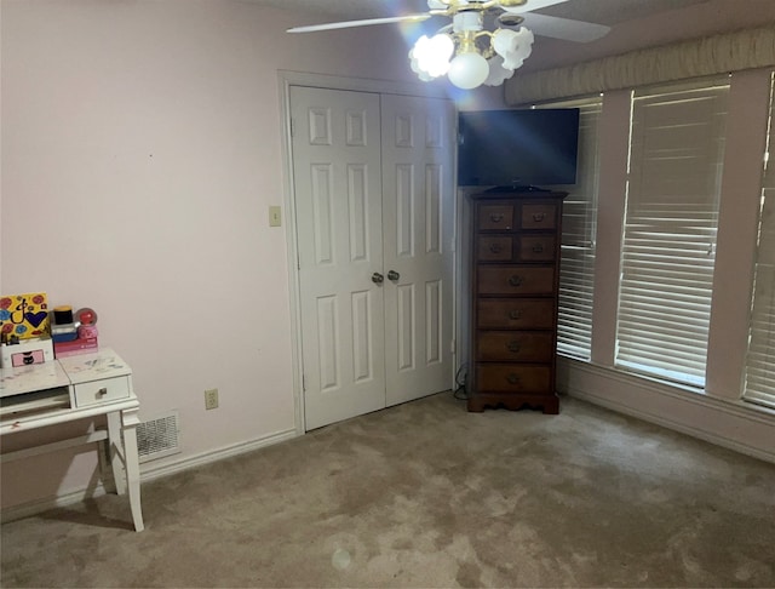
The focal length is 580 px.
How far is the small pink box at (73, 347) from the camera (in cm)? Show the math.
Edges: (54, 351), (98, 342)
True size ≈ 18.9 cm
Size in pixels = sqrt((98 - 54)^2 + (351 - 342)^2) = 45 px
Distance from the camera = focal length * true size / size in pixels = 580 * 18.9 / 45 = 243.6 cm
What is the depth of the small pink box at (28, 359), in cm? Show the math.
Edges: (10, 360), (44, 355)
True size ≈ 13.6 cm
Size in pixels = sqrt((44 - 10)^2 + (360 - 355)^2) = 34 px
Distance from the camera = focal length * true size / size in pixels = 580 * 13.6 / 34 = 232.0 cm
